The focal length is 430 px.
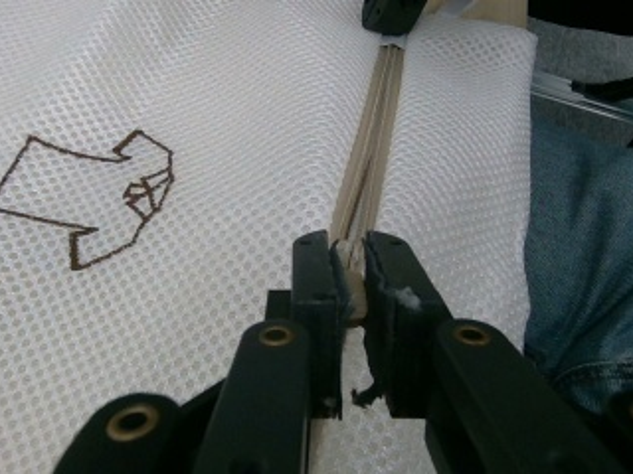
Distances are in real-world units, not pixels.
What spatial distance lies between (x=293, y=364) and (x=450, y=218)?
121mm

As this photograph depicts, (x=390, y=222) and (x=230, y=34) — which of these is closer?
(x=390, y=222)

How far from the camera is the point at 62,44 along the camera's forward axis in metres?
0.190

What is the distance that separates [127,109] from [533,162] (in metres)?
0.239

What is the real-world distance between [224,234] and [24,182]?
0.079 meters

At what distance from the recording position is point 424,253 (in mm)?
162

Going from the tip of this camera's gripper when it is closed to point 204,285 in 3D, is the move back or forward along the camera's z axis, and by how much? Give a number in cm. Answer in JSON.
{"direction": "forward", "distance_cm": 3.9}

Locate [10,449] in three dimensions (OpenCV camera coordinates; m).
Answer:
(-0.090, 0.063, 0.125)

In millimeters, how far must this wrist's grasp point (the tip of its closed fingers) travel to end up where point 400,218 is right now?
58

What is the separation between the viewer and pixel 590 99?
1141 mm

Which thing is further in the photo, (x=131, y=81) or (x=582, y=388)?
(x=582, y=388)

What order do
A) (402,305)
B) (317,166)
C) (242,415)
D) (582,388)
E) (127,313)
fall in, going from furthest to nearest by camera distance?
(582,388) > (317,166) > (127,313) > (402,305) > (242,415)

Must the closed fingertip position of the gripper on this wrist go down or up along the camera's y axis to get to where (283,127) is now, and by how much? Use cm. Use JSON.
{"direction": "up", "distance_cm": 5.5}

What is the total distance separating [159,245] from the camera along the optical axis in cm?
15.8

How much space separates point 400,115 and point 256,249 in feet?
0.291

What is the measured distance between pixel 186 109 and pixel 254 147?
35 mm

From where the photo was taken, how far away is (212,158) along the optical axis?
0.177 m

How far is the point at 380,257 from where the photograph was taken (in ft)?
0.308

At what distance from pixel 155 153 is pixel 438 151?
0.384ft

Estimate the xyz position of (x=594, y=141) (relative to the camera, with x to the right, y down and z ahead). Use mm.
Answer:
(186, -64, 288)

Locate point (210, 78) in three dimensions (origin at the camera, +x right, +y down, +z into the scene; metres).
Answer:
(-0.049, -0.073, 0.196)

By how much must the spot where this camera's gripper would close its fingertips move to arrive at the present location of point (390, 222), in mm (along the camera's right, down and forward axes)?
(20, -13, 50)

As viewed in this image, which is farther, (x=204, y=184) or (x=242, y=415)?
(x=204, y=184)

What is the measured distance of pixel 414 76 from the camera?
20.2 cm

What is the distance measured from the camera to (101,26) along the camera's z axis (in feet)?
0.644

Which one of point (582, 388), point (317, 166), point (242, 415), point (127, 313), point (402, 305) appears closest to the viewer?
point (242, 415)

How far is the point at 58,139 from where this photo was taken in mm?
171
